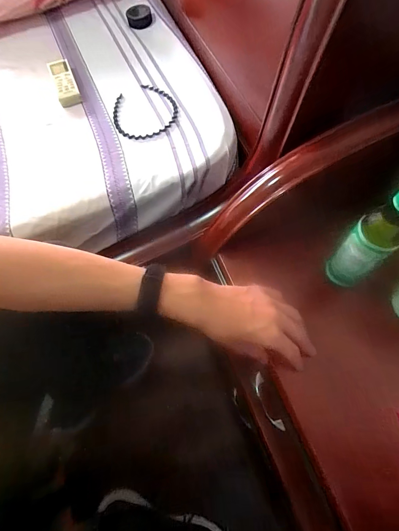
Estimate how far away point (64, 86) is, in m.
0.610
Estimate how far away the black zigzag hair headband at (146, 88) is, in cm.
58.0
